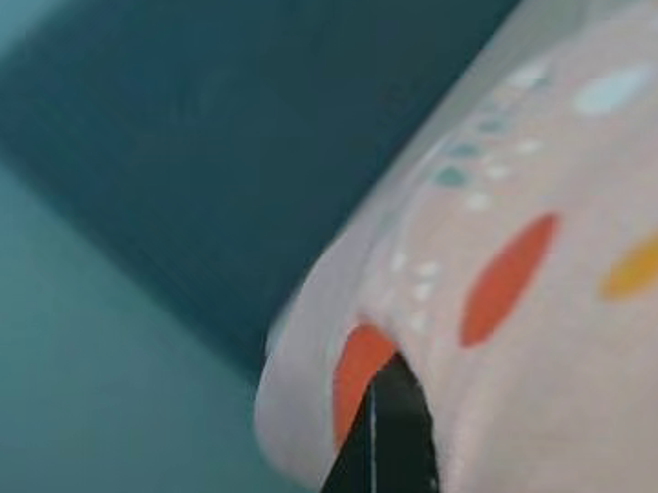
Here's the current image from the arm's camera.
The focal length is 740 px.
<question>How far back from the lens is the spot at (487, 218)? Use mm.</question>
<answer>approximately 105 mm</answer>
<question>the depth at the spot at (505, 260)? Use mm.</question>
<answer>approximately 90 mm</answer>
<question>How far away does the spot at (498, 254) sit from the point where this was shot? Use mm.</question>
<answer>approximately 92 mm</answer>
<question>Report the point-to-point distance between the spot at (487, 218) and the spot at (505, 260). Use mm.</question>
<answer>approximately 17 mm</answer>
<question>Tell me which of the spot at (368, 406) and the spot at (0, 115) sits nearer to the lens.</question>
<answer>the spot at (368, 406)</answer>
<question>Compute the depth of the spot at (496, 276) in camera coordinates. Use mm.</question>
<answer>approximately 88 mm</answer>
